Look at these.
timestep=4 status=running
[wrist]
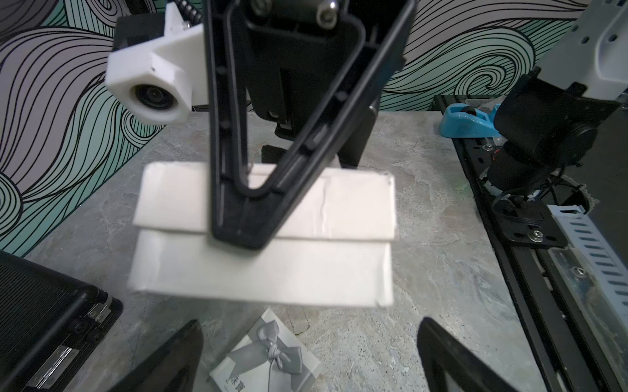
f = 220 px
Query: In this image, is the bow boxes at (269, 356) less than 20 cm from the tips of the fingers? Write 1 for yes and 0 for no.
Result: 1
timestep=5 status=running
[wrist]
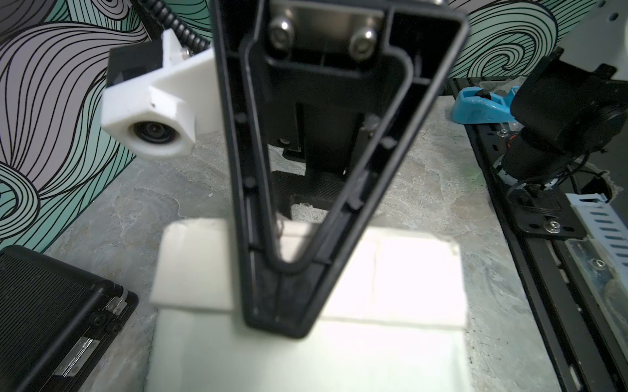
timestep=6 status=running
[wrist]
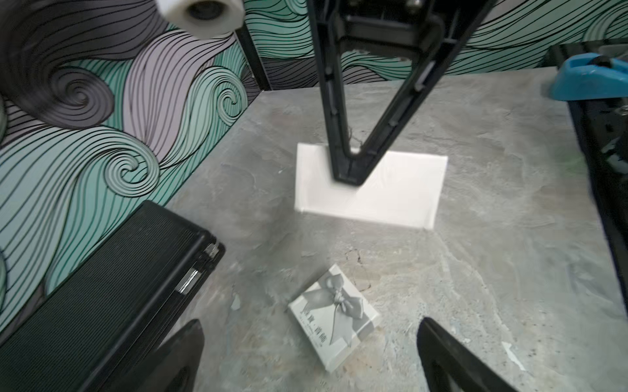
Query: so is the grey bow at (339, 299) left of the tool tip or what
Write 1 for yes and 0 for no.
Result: 0
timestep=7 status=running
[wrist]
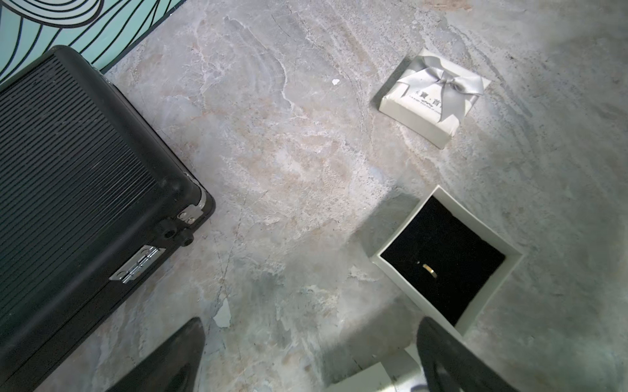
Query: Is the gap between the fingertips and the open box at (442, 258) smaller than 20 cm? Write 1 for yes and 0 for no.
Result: 1
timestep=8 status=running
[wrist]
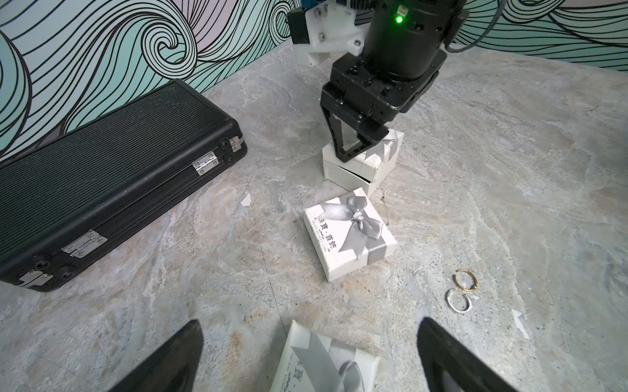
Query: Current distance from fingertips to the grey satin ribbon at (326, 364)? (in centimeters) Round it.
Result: 10
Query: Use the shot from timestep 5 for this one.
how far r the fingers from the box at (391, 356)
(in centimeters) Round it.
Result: 6
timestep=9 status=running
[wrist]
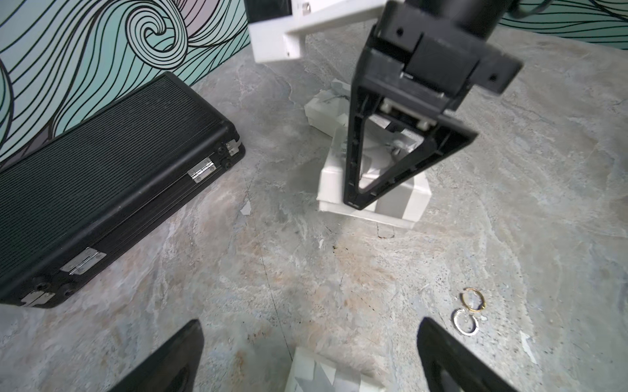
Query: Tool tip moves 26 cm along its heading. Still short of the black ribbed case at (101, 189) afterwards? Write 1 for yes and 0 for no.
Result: 0
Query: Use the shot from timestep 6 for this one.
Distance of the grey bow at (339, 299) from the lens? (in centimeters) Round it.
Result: 24
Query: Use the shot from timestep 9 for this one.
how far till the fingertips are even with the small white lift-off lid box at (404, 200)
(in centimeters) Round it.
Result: 7
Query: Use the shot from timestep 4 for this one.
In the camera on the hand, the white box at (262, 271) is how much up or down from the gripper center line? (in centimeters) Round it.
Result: up by 5
